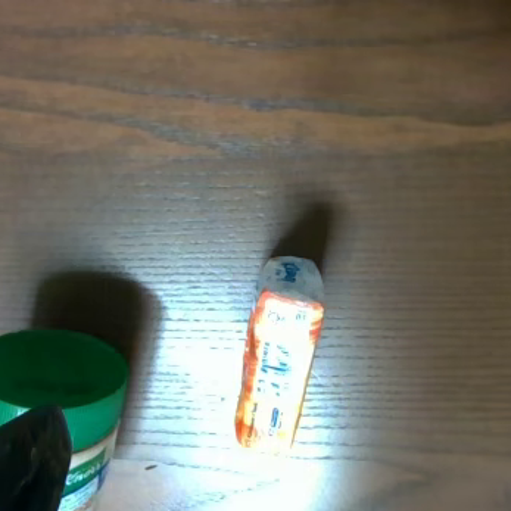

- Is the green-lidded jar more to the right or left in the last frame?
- Left.
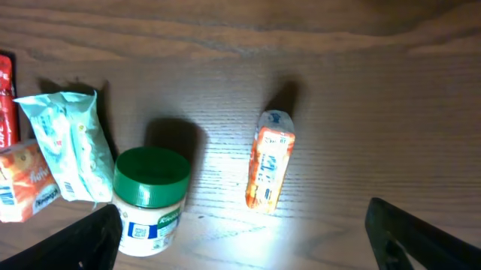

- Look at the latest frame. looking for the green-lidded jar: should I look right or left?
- Left.
